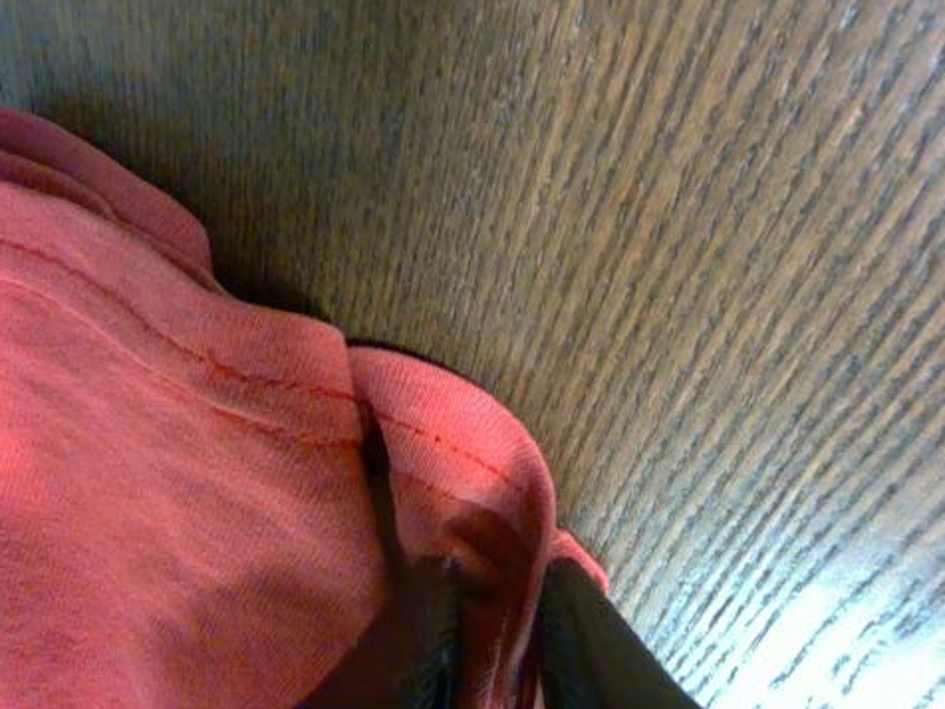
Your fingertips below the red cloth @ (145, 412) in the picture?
Yes.
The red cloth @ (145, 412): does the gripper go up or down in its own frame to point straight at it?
Go up.
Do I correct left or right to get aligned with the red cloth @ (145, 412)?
For the red cloth @ (145, 412), it's left.
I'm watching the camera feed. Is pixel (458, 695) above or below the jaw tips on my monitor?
In the photo, pixel (458, 695) is below the jaw tips.
